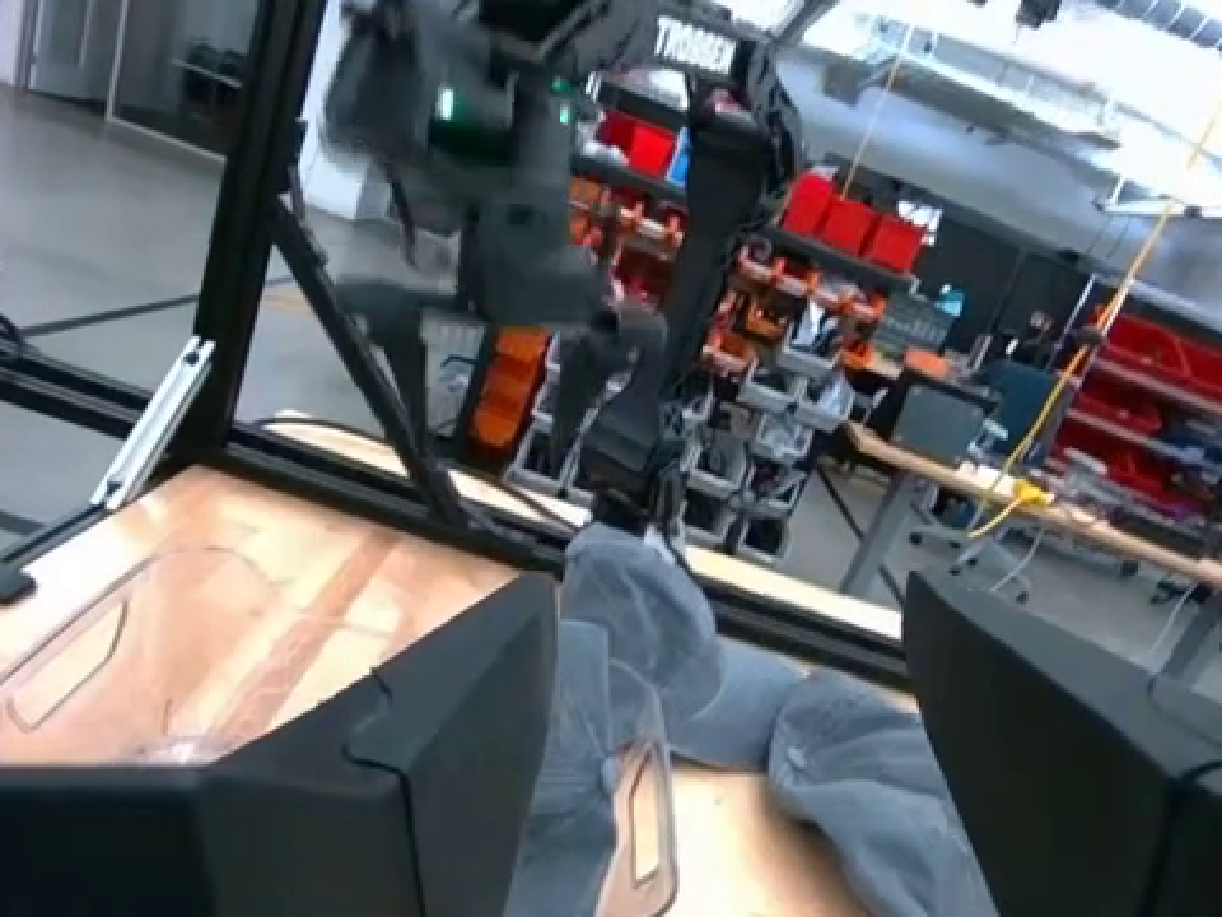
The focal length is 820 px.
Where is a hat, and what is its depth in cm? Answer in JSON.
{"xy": [724, 683], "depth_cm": 57.8}
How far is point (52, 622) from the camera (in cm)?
46.7
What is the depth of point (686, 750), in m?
0.547
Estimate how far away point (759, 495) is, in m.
2.531
